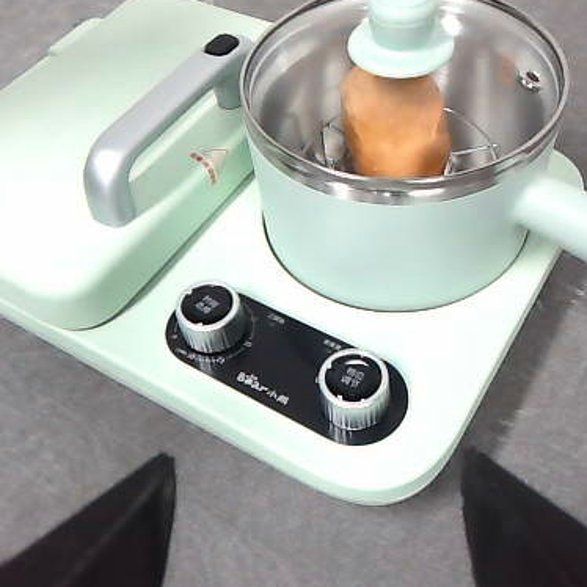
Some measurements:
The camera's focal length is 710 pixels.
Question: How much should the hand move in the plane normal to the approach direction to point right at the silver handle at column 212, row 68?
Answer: Left by 5.6cm, up by 5.3cm

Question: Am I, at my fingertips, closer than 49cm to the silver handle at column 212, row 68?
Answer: Yep

